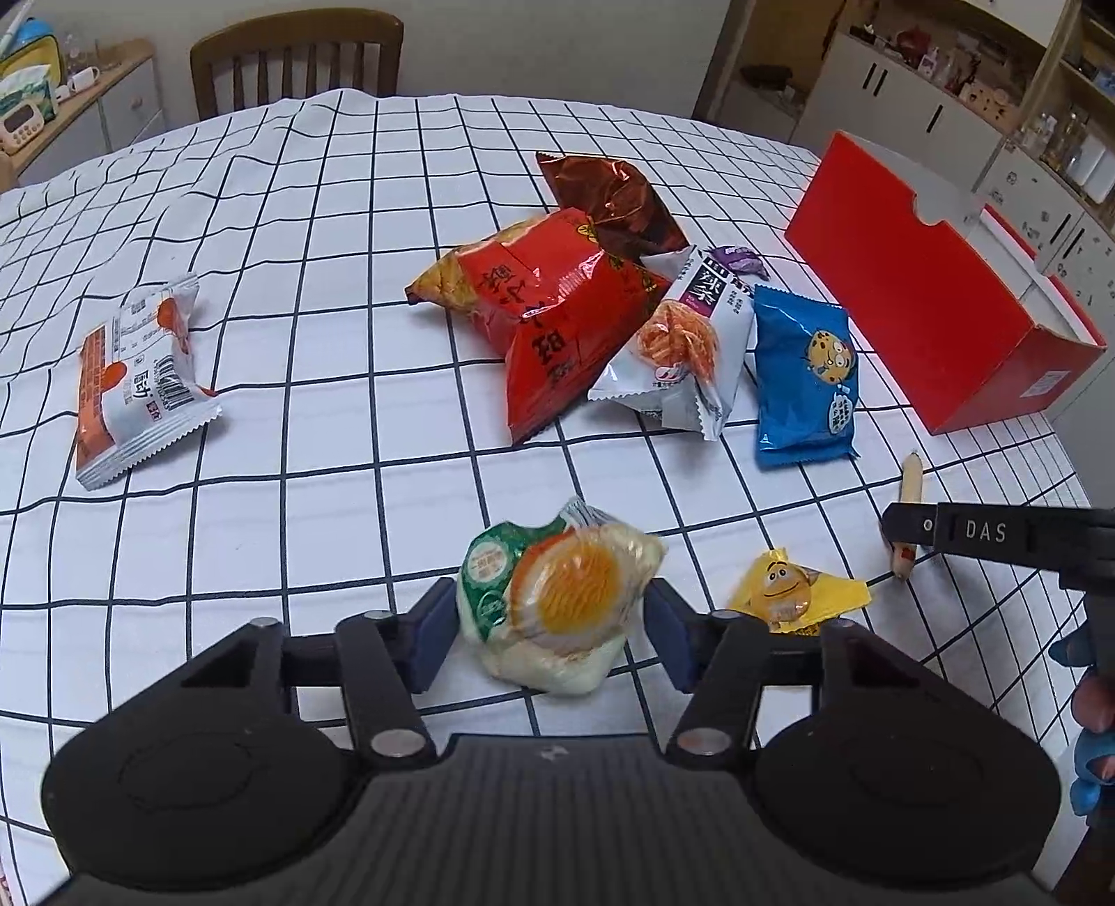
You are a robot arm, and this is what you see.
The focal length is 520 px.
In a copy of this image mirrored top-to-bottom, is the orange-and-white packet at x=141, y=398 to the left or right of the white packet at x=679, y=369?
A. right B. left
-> B
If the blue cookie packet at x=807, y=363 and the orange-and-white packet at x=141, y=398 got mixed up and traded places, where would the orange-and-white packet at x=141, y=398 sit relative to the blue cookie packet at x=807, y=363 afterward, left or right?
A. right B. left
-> A
